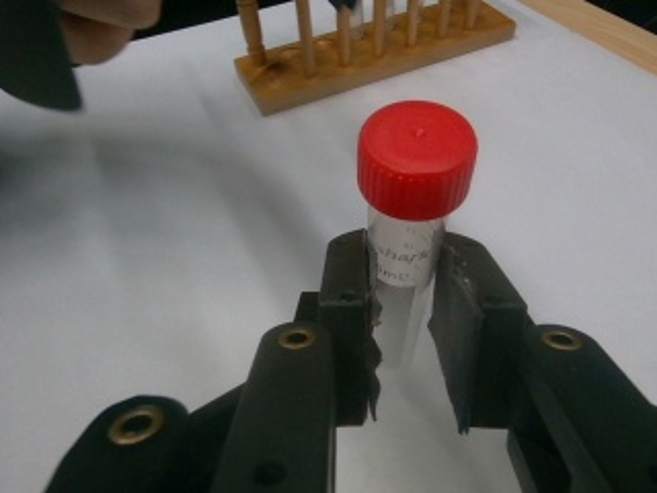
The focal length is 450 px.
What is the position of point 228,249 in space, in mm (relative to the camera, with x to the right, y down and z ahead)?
(-57, 2, 266)

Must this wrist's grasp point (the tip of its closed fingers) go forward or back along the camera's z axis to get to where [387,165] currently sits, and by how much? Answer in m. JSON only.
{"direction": "back", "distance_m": 0.047}

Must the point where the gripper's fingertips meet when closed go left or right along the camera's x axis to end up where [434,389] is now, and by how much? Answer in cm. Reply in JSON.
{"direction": "right", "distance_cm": 3.3}

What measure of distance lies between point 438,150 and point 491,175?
0.242m

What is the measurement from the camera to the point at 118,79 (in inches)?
15.48

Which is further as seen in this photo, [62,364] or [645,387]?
[62,364]

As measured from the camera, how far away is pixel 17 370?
22.9 centimetres

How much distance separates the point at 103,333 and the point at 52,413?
0.137 feet

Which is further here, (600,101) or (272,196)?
(600,101)

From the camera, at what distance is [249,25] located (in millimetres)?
336

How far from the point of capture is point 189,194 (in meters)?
0.298

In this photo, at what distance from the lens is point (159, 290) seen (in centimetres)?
25.2

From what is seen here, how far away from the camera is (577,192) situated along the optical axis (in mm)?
271

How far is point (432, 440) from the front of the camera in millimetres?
189

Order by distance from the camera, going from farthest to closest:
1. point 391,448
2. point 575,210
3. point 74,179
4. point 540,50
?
point 540,50
point 74,179
point 575,210
point 391,448

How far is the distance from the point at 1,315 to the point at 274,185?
166mm

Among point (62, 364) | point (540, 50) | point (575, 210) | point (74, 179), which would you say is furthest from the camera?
point (540, 50)

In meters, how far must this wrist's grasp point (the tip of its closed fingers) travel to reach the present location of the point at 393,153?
0.051

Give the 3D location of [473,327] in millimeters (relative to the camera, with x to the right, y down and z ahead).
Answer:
(24, 13, 72)

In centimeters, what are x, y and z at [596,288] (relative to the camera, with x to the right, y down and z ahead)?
(14.3, 2.2, 22.7)

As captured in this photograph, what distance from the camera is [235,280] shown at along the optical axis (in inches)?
9.89

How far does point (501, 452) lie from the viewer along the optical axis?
18.3 centimetres

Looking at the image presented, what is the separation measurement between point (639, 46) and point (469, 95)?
0.212 metres

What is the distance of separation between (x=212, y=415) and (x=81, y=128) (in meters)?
0.353

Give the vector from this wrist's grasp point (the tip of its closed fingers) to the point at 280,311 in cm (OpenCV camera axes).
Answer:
(-4.1, 2.8, 12.5)

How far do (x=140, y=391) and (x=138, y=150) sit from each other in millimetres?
185

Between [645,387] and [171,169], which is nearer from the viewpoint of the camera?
[645,387]
